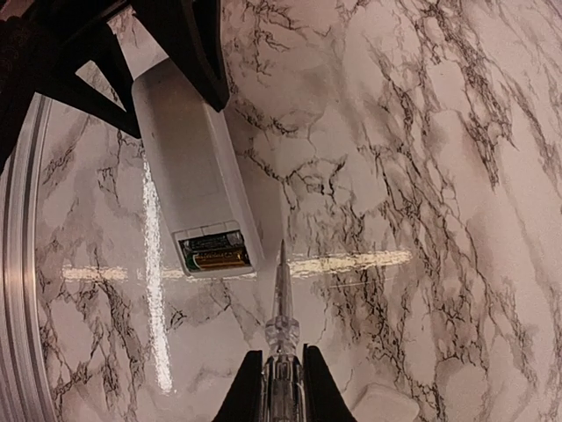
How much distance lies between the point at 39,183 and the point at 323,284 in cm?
24.5

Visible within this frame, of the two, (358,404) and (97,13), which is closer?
(97,13)

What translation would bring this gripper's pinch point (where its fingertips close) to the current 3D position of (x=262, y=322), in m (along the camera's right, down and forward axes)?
(-0.010, 0.022, 0.094)

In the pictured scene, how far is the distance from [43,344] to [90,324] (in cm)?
5.8

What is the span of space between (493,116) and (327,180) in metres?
0.177

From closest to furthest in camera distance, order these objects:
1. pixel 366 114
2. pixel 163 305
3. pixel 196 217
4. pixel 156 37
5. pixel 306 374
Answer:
pixel 306 374 < pixel 156 37 < pixel 196 217 < pixel 163 305 < pixel 366 114

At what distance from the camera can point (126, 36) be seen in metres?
0.231

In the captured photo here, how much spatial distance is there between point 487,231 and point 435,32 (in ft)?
0.642

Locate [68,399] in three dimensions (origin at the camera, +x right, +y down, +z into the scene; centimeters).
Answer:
(-16.8, 15.5, 17.2)

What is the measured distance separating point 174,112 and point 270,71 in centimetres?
10.2

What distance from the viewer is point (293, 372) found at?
0.262ft

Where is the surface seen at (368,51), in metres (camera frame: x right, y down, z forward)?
(0.081, -0.134, 0.227)

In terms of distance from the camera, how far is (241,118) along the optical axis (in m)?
0.214

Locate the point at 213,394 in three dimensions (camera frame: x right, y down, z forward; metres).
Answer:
(-0.041, 0.127, 0.179)

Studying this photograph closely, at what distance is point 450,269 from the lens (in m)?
0.194

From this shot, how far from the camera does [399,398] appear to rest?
0.174 m

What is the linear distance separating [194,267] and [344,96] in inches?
6.47

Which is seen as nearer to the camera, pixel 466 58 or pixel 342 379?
pixel 342 379

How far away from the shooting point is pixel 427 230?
199 mm

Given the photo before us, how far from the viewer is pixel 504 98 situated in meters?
0.223

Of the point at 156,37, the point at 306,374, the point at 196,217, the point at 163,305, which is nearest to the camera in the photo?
the point at 306,374

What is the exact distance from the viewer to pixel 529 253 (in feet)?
0.642

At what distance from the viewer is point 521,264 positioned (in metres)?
0.194

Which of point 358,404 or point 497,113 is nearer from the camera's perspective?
point 358,404

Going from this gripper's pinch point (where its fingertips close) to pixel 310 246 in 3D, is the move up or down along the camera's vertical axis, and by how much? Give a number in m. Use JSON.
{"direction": "up", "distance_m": 0.027}

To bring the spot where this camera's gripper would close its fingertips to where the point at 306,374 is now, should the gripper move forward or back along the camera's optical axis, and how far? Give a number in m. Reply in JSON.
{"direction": "back", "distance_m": 0.018}

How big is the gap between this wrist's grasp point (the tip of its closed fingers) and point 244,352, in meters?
0.103
